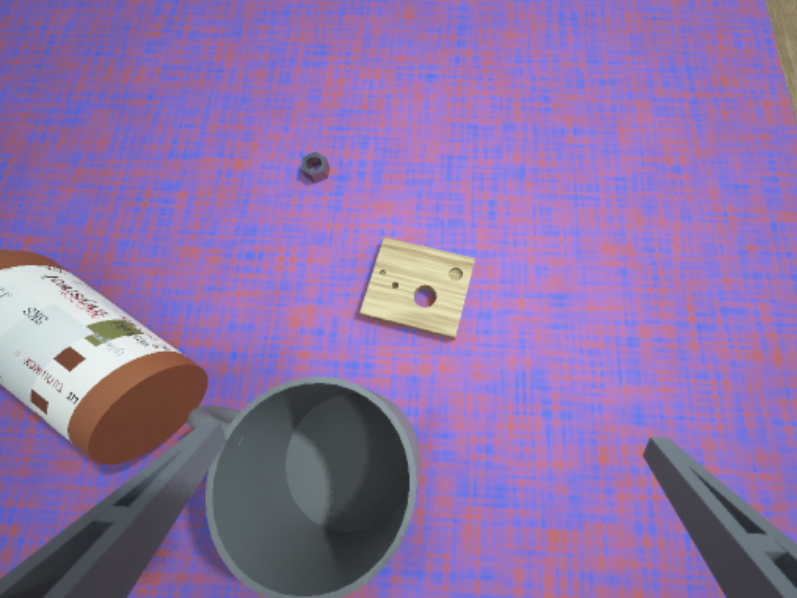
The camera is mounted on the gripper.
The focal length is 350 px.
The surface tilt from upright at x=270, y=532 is 0 degrees.
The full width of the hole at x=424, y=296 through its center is 1.7 cm.
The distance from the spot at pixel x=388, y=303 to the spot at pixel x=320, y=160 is 13.4 cm.
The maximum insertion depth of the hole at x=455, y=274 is 0.4 cm.
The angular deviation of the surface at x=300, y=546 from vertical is 0 degrees.
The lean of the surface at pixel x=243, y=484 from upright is 0 degrees.
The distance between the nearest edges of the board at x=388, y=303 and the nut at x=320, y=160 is 7.6 cm.
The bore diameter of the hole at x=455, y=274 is 1.0 cm.
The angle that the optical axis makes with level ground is 71 degrees.
